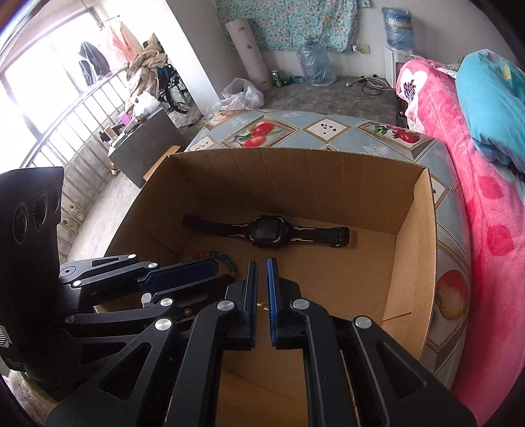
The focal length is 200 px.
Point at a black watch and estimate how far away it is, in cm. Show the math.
Pixel: (266, 230)
Endpoints: (265, 247), (266, 215)
Size in pixels = sqrt((266 - 265)^2 + (247 - 215)^2) = 32 px
Actual size: about 4.1 cm
Distance = focal length * actual size / size in pixels = 200 * 4.1 / 32 = 25.6 cm
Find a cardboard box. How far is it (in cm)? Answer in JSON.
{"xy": [381, 278], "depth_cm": 18.5}
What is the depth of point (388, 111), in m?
1.033
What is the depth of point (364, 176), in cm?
16.0
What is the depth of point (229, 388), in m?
0.135
